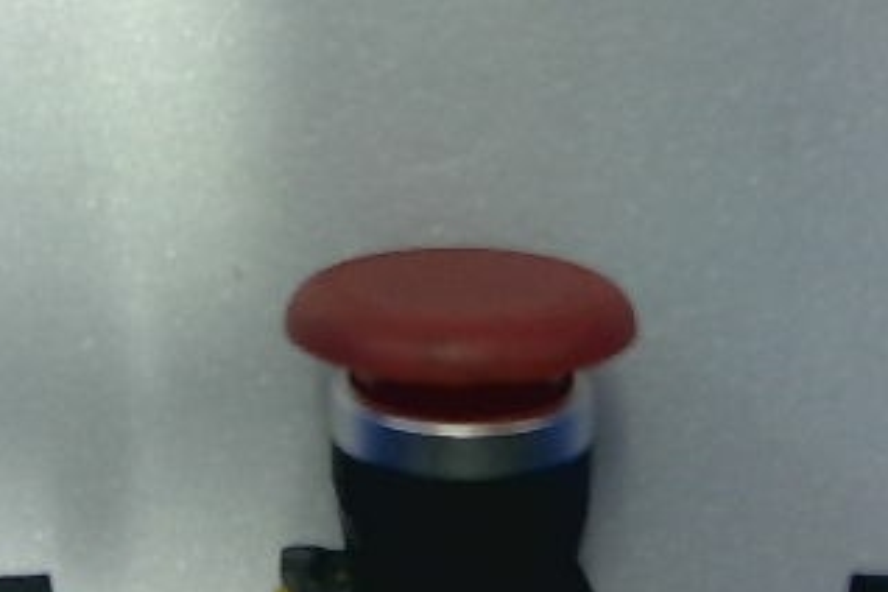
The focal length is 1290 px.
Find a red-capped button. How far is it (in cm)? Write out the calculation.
Location: (425, 319)
Edges: (289, 323), (635, 323)
Apparent size = 635 - 289 = 346 px
Physical size ≈ 4.3 cm
Distance = focal length · physical size / apparent size = 1290 · 4.3 / 346 = 16.0 cm
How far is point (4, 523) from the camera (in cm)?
18.5
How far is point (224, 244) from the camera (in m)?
0.182
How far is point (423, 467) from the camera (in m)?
0.146
